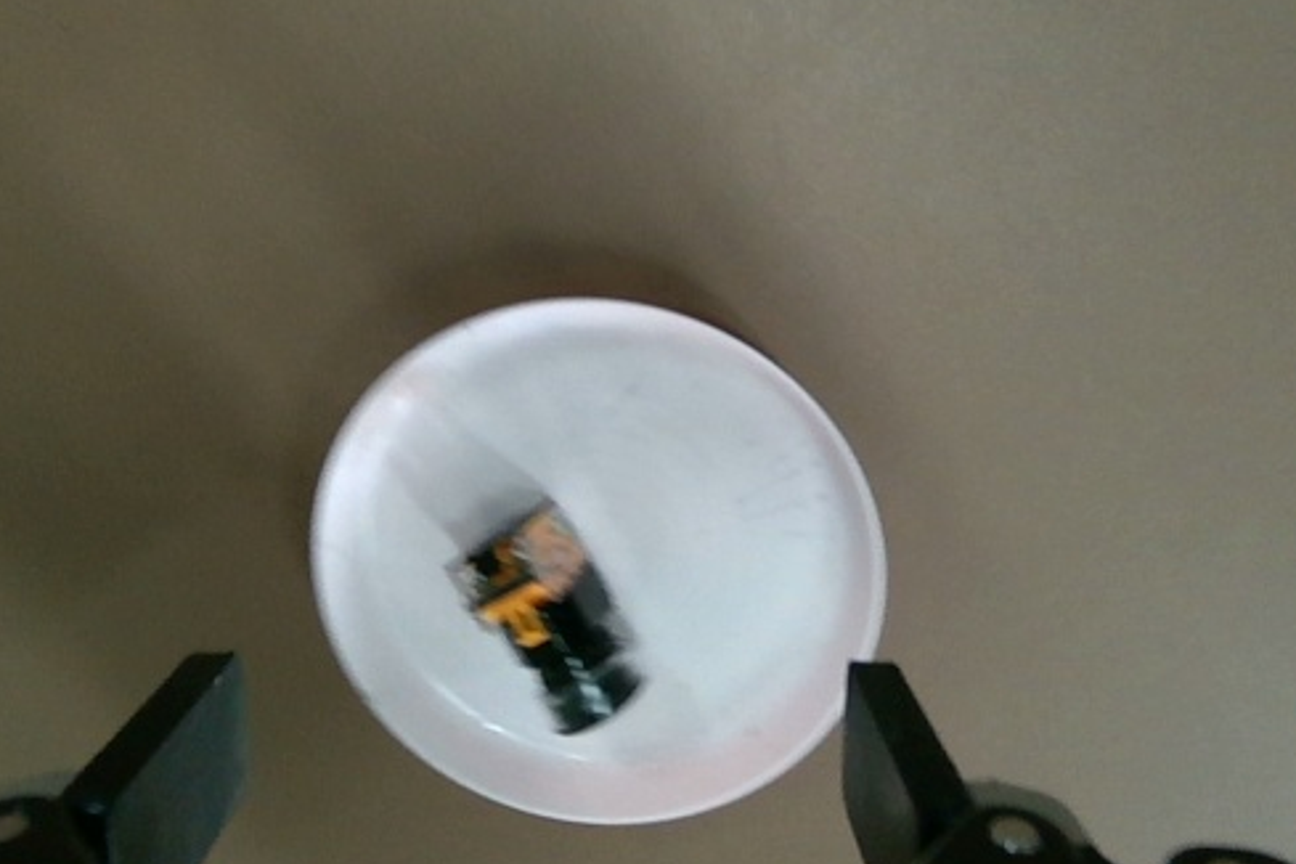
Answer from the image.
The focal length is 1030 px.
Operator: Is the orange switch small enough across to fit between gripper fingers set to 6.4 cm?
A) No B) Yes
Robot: B
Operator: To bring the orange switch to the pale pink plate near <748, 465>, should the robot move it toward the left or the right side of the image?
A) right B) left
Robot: A
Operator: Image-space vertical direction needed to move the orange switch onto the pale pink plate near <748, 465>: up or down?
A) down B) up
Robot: B
